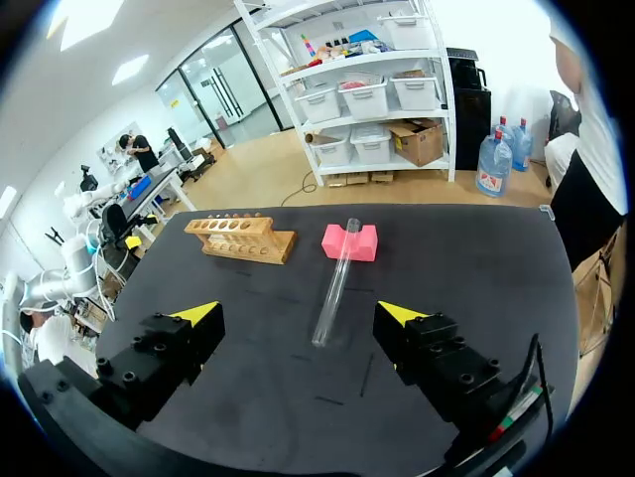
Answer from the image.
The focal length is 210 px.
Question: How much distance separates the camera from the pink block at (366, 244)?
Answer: 291 mm

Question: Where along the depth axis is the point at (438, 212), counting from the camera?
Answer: 323 mm

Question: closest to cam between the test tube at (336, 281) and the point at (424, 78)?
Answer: the test tube at (336, 281)

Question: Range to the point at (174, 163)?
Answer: 3557 mm

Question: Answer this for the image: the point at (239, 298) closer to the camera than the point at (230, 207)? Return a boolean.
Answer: true

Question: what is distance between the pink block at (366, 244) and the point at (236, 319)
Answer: 244 mm

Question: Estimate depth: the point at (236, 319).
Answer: 322 mm

